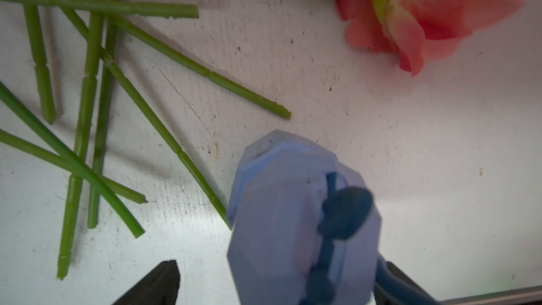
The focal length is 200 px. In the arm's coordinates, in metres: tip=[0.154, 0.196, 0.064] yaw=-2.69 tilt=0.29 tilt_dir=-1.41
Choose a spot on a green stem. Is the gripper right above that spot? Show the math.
Green stem: at (42, 79)
Going straight down, the gripper lands at: (274, 213)
Offset right in the picture: about -0.139 m
Offset up in the picture: about 0.087 m
Picture right, in the arm's axes = (cos(yaw), sin(yaw)) = (cos(-2.69), sin(-2.69)) = (-0.900, -0.436)
Picture up, in the arm's axes = (-sin(yaw), cos(yaw)) = (0.436, -0.900)
Move = offset right * picture right + offset up * picture up = -0.139 * (-0.900, -0.436) + 0.087 * (0.436, -0.900) = (0.163, -0.018) m
New position = tip + move = (0.154, 0.196) + (0.163, -0.018) = (0.317, 0.178) m
Length of the move = sqrt(0.163^2 + (-0.018)^2) = 0.164 m
Lined up (within 0.02 m)? 0.164 >= 0.02, so no
